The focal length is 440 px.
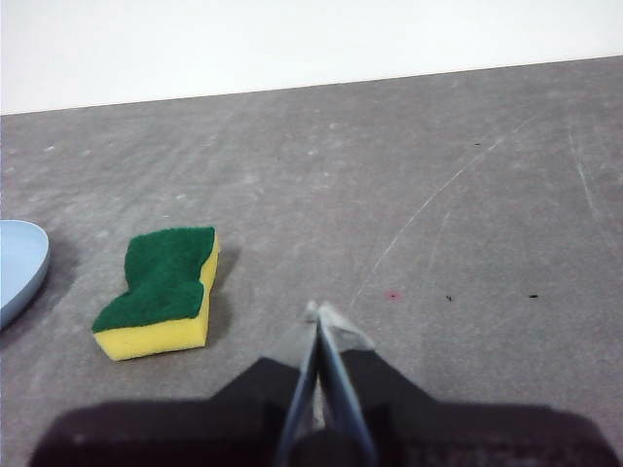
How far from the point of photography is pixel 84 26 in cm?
73.5

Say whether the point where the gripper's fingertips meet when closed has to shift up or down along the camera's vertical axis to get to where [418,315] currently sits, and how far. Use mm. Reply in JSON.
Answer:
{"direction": "down", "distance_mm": 28}

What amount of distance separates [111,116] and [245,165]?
0.37 meters

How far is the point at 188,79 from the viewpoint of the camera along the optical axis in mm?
764

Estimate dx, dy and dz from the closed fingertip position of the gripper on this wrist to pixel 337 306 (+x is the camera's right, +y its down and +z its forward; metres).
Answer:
(0.012, 0.025, 0.164)

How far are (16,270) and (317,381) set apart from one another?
0.35 m

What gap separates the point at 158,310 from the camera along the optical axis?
10.58 inches

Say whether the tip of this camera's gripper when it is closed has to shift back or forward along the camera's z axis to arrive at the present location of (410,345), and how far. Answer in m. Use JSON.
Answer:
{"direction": "forward", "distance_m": 0.129}

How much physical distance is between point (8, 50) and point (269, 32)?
0.47 metres

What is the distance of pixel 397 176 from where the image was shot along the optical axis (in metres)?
0.44

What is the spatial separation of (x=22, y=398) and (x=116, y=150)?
0.41 meters

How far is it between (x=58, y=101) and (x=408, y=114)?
25.71 inches

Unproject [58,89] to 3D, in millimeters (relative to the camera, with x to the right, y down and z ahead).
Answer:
(-475, -260, 804)

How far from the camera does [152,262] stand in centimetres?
31.4

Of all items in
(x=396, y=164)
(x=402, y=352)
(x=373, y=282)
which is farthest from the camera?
(x=396, y=164)

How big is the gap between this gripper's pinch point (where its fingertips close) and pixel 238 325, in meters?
0.17

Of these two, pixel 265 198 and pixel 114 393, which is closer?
pixel 114 393

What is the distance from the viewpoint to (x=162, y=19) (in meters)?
0.71

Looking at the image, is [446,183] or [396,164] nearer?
[446,183]

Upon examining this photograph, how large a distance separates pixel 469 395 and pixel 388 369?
16.3cm

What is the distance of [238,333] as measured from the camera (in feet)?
0.95

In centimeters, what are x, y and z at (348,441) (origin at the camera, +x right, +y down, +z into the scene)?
(0.5, 3.9, 8.2)

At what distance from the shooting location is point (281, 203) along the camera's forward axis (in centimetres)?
42.5

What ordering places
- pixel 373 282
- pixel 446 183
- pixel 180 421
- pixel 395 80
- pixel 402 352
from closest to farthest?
pixel 180 421 < pixel 402 352 < pixel 373 282 < pixel 446 183 < pixel 395 80

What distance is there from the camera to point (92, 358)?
0.29 meters

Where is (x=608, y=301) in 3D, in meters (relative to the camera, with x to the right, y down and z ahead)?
(0.178, 0.042, 0.271)
